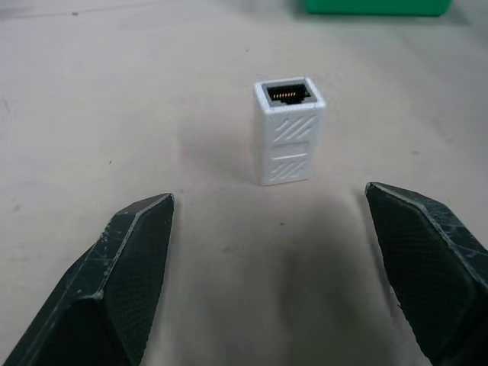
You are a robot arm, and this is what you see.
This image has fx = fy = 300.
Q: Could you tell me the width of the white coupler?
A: ~1.9 centimetres
